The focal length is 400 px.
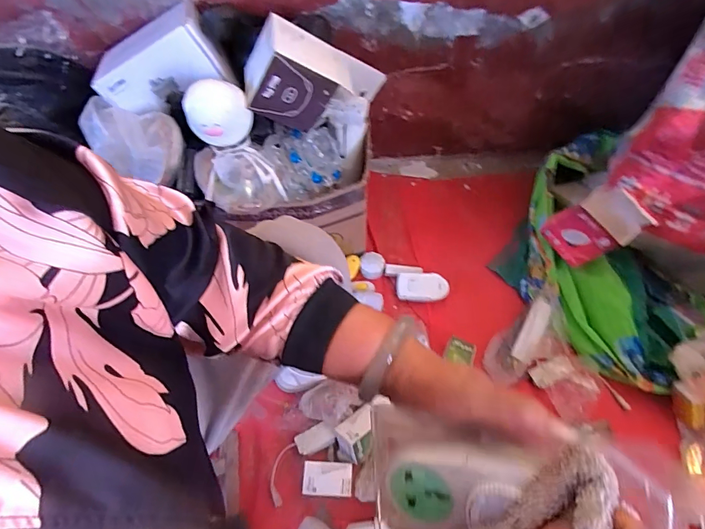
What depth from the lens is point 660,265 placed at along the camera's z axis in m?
0.855

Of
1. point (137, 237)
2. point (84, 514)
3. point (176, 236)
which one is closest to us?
point (84, 514)

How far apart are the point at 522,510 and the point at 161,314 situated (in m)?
0.248

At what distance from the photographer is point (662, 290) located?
0.865 meters

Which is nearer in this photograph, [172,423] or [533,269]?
[172,423]

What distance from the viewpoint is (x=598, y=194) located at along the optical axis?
72.9 centimetres

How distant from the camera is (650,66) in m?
0.922

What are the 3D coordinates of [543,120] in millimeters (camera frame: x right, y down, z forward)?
(480, -363, 1019)

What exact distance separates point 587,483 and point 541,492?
0.91 inches

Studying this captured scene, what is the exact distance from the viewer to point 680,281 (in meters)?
0.847

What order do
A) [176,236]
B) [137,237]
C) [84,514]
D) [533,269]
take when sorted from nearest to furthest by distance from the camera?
[84,514] → [137,237] → [176,236] → [533,269]

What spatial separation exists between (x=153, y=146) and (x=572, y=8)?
0.814 m

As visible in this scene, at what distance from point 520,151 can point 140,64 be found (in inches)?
35.83

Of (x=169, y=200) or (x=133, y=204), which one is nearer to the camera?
(x=133, y=204)

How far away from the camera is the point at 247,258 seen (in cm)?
33.3

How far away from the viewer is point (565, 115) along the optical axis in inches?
39.64

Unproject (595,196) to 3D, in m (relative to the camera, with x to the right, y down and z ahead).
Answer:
(0.439, -0.123, 0.732)

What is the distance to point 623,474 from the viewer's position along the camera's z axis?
0.719ft

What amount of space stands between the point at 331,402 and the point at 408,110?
678 millimetres

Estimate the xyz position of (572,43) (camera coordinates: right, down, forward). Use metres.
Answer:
(0.462, -0.464, 0.850)

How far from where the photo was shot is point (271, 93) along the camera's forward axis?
0.626 m

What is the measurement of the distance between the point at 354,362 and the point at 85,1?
0.862 meters

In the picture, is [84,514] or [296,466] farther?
[296,466]
